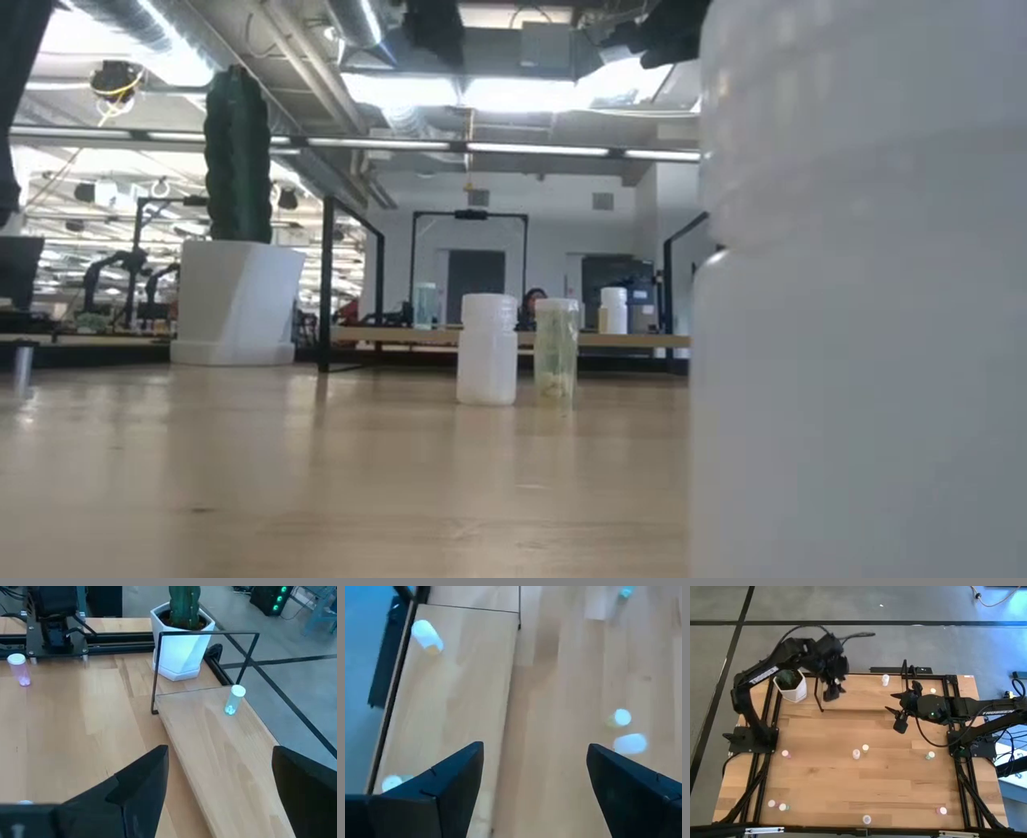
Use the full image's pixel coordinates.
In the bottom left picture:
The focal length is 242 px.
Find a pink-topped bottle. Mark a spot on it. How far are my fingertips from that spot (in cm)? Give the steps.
Where the fingertips would meet: at (220, 758), depth ≈ 10.9 cm
Pink-topped bottle: at (20, 668), depth ≈ 46.0 cm
Forward = object depth − fingertip depth = 46.0 − 10.9 = 35.1 cm
Right of the fingertips ≈ -35.2 cm
Down from the fingertips ≈ -11.3 cm
Distance = √(forward² + right² + down²) = √(35.1² + (-35.2)² + (-11.3)²) = 51.0 cm
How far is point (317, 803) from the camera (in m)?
0.07
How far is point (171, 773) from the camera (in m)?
0.42
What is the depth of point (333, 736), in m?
1.90
